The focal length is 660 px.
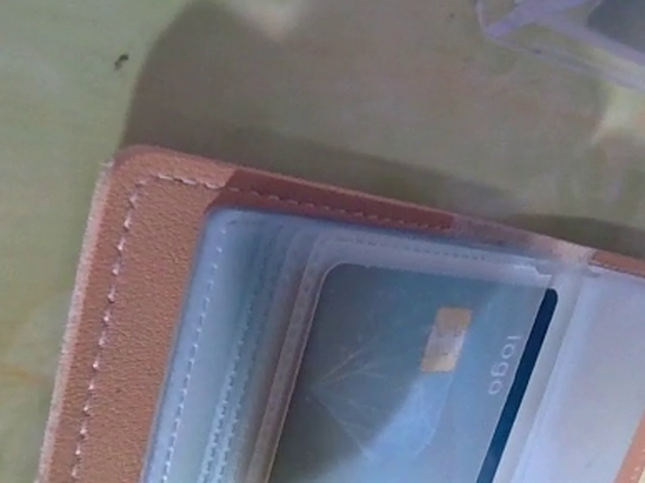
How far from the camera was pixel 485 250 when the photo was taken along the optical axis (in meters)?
0.108

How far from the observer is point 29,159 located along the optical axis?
2.89 inches

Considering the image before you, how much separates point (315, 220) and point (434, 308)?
2.8cm

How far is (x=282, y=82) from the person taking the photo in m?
0.088

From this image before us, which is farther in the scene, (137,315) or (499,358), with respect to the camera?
(499,358)

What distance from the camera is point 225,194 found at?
0.084 m

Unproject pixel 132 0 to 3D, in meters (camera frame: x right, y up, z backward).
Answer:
(-0.021, 0.026, -0.075)

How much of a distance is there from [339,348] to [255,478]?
23mm

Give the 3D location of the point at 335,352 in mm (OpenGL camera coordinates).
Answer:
(2, -16, -96)

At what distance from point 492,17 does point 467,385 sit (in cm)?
6.2

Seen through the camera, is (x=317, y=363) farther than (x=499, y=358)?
No

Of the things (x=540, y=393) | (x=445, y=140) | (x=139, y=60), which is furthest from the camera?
(x=540, y=393)

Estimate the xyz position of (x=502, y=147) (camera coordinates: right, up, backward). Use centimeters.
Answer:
(3.2, 1.7, -11.7)

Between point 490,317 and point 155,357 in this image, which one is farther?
point 490,317

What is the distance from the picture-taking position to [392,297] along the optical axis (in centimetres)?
9.9

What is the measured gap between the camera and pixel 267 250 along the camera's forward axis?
87 millimetres

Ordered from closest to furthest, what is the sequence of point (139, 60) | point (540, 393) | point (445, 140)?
point (139, 60)
point (445, 140)
point (540, 393)

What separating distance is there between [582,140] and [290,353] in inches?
3.06

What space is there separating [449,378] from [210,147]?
0.057 m

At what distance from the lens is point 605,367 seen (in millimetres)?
142

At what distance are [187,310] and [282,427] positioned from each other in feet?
0.080

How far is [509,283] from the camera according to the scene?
112 mm

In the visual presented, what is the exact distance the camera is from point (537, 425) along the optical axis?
133 mm
